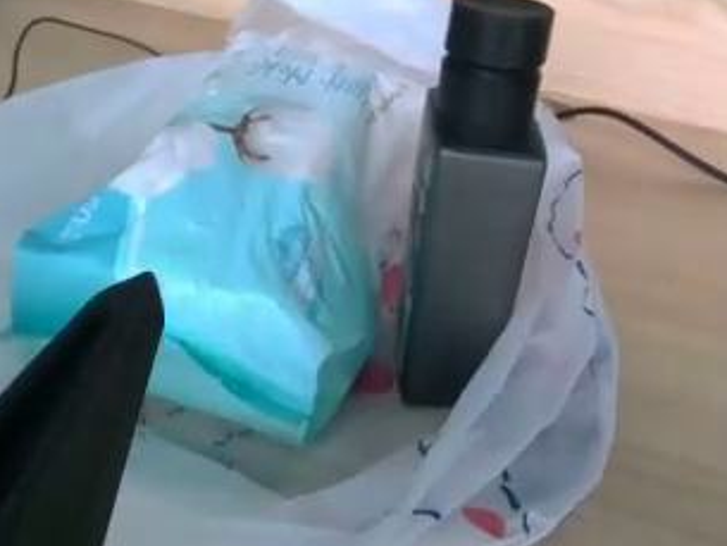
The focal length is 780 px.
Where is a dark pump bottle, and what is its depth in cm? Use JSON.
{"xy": [475, 194], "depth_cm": 22.6}
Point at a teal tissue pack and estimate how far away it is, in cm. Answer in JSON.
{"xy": [210, 277], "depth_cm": 22.4}
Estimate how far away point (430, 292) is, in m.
0.24
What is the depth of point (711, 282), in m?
0.38
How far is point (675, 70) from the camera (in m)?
0.57
